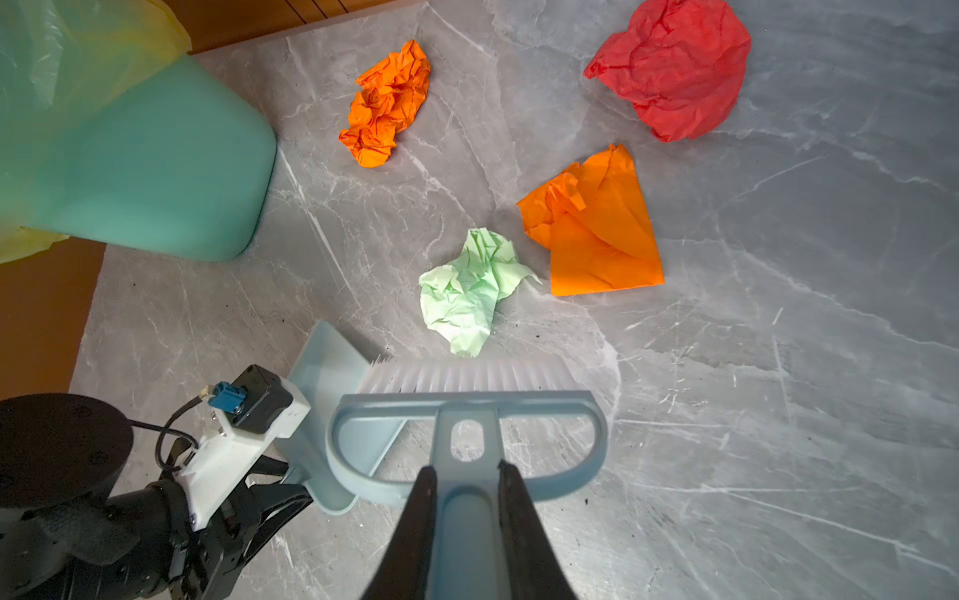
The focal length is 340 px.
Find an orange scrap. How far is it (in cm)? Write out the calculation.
Position in the image: (384, 107)
Opposite edges: (350, 150), (420, 48)
Span in pixels = sqrt((420 - 350)^2 + (150 - 48)^2) = 124 px
Physical span: about 12.0 cm
Depth = focal length * physical span / span in pixels = 340 * 12.0 / 124 = 32.9 cm
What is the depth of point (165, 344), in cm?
43.4
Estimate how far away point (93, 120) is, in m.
0.256
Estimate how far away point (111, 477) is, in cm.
15.8
